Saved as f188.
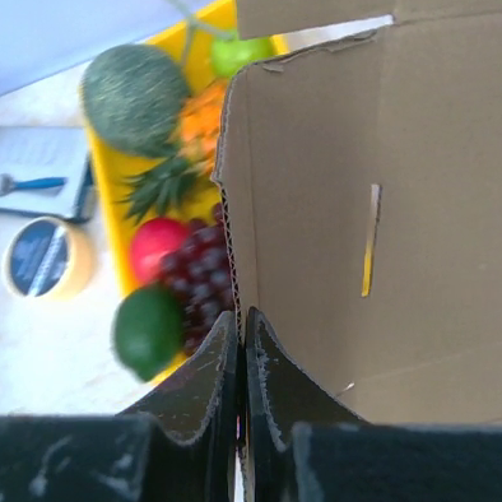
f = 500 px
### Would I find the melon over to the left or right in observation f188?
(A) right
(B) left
(B)

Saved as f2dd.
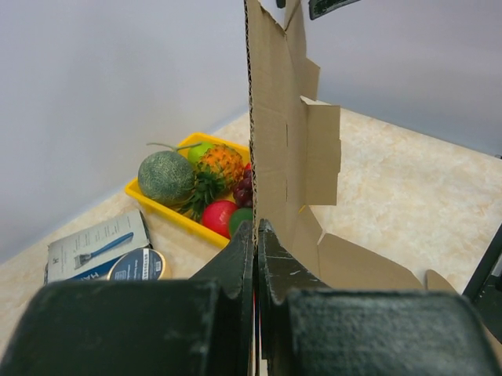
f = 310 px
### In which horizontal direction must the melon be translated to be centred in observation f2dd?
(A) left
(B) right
(B)

